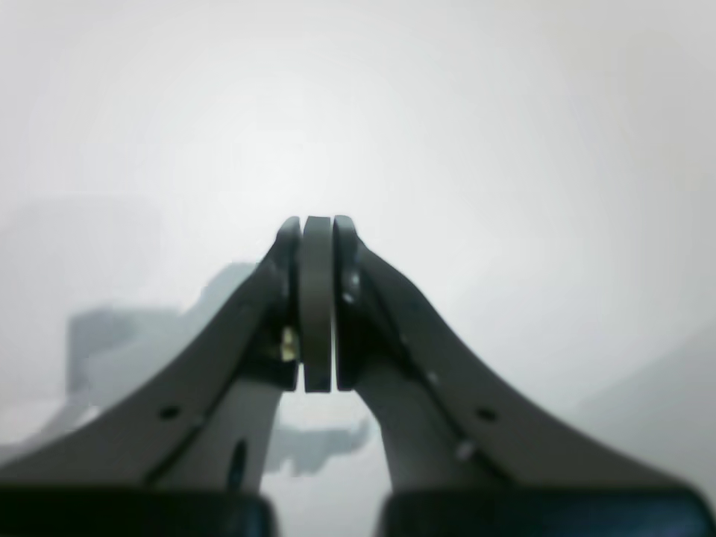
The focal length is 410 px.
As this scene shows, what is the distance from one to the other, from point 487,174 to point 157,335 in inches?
6.92

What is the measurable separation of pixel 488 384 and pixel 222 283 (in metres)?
0.135

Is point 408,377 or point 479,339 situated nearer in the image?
point 408,377

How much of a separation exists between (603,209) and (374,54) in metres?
0.162

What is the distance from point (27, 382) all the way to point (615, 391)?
311 millimetres

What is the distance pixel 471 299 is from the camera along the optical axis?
219mm

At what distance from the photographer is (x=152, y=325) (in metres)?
0.166

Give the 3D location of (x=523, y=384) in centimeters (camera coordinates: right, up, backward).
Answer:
(9.5, -6.7, -23.6)

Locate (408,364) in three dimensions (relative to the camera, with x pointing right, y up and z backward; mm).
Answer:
(8, -16, -68)

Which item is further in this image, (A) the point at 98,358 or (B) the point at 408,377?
(A) the point at 98,358

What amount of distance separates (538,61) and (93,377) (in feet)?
0.855

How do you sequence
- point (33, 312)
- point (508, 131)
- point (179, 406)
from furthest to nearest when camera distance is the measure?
point (508, 131)
point (33, 312)
point (179, 406)

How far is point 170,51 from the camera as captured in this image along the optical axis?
6.31 inches

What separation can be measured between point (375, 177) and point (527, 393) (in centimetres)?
15.2

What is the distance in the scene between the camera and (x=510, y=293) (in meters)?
0.227

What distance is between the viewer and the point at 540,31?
0.218 meters

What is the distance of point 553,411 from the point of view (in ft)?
0.805

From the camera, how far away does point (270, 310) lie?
83 millimetres

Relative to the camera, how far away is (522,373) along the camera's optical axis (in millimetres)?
235

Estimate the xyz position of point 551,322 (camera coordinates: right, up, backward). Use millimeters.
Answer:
(112, -32, -239)

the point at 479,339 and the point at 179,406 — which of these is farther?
the point at 479,339

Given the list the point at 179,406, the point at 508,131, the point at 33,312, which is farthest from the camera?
the point at 508,131

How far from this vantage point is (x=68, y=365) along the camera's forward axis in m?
0.156
